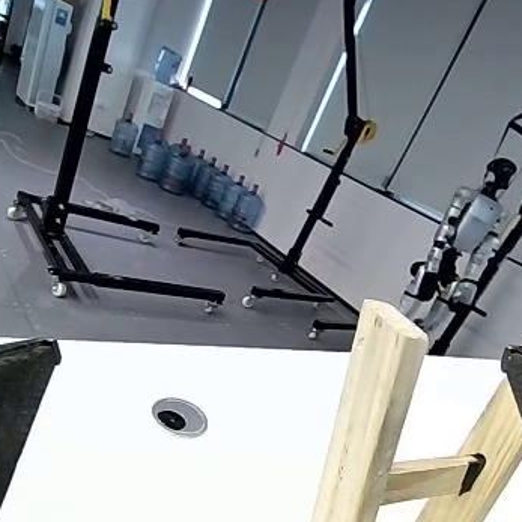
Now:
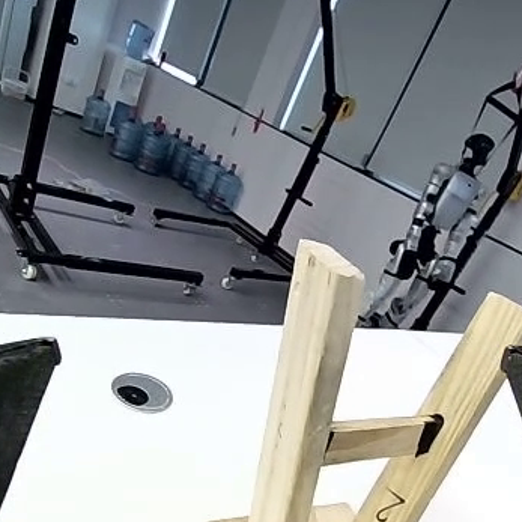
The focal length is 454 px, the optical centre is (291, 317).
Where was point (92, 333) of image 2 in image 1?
[130, 358]
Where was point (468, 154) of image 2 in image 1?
[490, 178]
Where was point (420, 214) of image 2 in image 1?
[441, 236]
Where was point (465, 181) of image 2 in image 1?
[487, 204]
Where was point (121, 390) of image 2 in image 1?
[160, 414]
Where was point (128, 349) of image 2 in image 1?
[165, 375]
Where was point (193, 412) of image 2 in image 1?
[231, 438]
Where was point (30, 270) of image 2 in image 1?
[60, 287]
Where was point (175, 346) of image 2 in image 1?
[208, 372]
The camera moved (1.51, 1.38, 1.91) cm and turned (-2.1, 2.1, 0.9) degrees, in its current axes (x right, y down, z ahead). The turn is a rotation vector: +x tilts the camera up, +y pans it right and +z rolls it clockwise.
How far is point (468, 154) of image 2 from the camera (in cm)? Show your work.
Match in image 1: (490, 178)
Lens distortion: small
Without the rotation = (490, 178) rotated by (2.1, -2.1, -0.9) degrees = (470, 159)
Disparity in y = 159 - 154 = 5 px, too small to triangulate
Depth by eye ≈ 201.6 cm
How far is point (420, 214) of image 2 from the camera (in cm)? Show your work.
Match in image 1: (441, 236)
Lens distortion: small
Without the rotation = (441, 236) rotated by (2.1, -2.1, -0.9) degrees = (422, 218)
Disparity in y = 218 - 214 = 4 px, too small to triangulate
Depth by eye ≈ 209.6 cm
